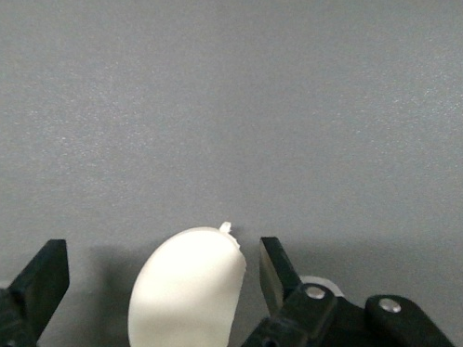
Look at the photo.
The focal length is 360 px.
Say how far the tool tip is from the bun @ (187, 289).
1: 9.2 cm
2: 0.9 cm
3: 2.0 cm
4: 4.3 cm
3: 2.0 cm
